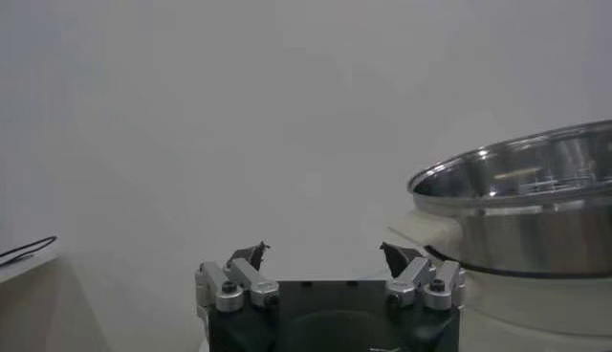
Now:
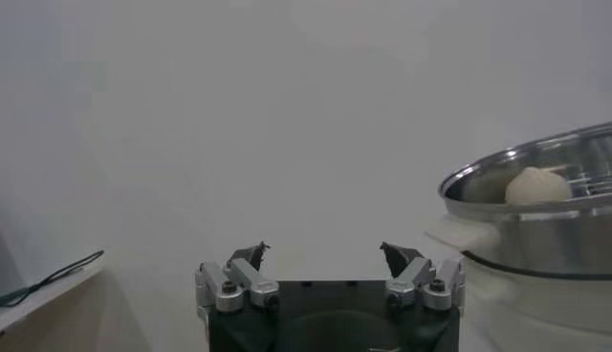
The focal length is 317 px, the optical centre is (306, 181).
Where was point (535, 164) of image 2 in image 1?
[506, 163]
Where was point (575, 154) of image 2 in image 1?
[544, 155]
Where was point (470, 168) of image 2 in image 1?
[442, 166]
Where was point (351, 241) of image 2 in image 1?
[321, 236]
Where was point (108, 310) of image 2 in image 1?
[61, 299]
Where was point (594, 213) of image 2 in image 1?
[556, 209]
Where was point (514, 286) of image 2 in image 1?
[476, 284]
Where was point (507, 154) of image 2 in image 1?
[478, 153]
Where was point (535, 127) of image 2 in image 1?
[509, 130]
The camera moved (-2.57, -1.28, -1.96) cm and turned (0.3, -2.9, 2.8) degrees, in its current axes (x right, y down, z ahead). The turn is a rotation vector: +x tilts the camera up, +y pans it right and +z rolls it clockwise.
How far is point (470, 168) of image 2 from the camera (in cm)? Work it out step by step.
Match in image 1: (442, 166)
Lens distortion: small
Without the rotation = (442, 166) rotated by (-0.3, 2.9, -2.8) degrees = (461, 160)
Parallax in x = 461 - 470 = -9 px, too small to triangulate
Estimated depth ≈ 48.3 cm
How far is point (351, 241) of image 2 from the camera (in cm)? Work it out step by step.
Match in image 1: (321, 236)
Lens distortion: small
Without the rotation = (321, 236) rotated by (-0.3, 2.9, -2.8) degrees = (340, 237)
Parallax in x = 340 - 351 = -11 px
Pixels from centre = 340 - 306 = 34 px
Depth = (focal length · move right - pixels from centre · move ahead) / parallax = (317 · (-2.57) - 34 · (-1.96)) / (-11) = (-814.69 - (-66.64)) / (-11) = -748.05 / (-11) = 68.0 cm
